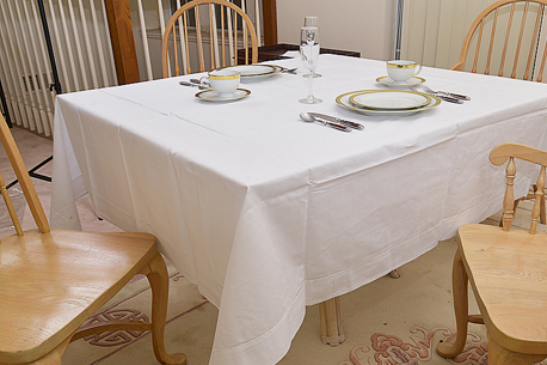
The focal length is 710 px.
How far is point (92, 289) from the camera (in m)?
1.641
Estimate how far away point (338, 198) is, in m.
1.619
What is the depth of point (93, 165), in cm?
200.2
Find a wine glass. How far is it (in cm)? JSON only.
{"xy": [309, 59], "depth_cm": 195.7}
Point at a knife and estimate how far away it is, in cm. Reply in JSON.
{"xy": [338, 121], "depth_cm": 179.6}
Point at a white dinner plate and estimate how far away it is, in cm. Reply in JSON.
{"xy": [378, 111], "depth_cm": 183.9}
